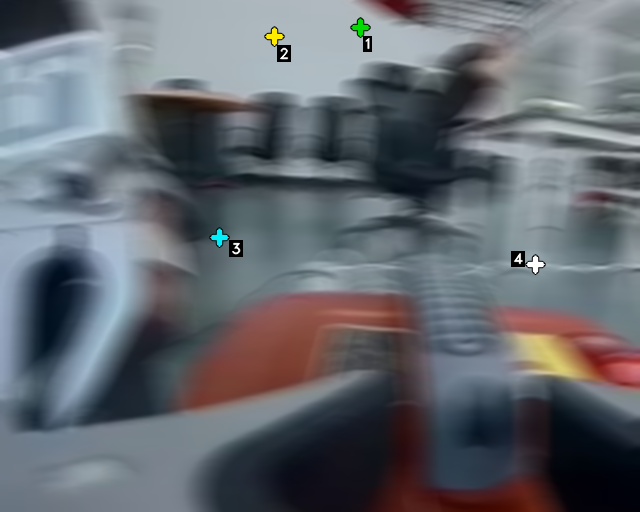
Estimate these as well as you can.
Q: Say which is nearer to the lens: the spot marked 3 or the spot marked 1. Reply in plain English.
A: The spot marked 3 is closer.
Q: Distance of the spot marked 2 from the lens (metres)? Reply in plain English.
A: Roughly 3.83 m.
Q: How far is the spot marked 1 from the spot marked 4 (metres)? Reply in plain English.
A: 3.91 m or so.
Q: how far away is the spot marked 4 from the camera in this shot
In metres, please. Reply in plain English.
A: About 1.40 m from the camera.
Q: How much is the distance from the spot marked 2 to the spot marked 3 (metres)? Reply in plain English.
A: 3.14 m or so.
